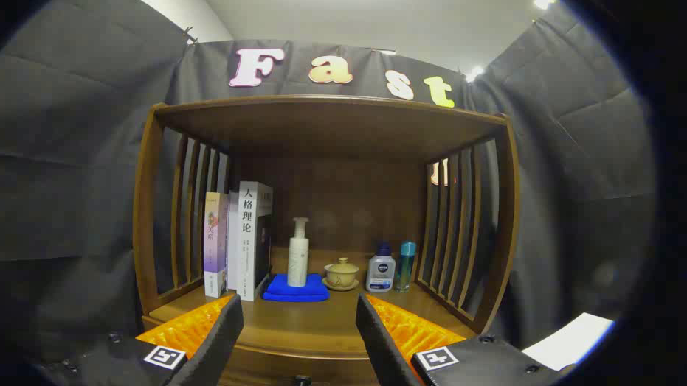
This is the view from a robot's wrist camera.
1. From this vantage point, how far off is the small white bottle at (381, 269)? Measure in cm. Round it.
52 centimeters
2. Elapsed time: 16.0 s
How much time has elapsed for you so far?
16.0 s
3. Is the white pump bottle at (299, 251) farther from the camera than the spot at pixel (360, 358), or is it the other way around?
the white pump bottle at (299, 251)
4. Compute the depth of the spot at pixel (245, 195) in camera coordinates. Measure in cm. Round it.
41 centimeters
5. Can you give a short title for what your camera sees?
Wooden shelf with books and bottles
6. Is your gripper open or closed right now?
My gripper is open, with its two fingers apart.
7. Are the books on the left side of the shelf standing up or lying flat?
The books are standing upright.
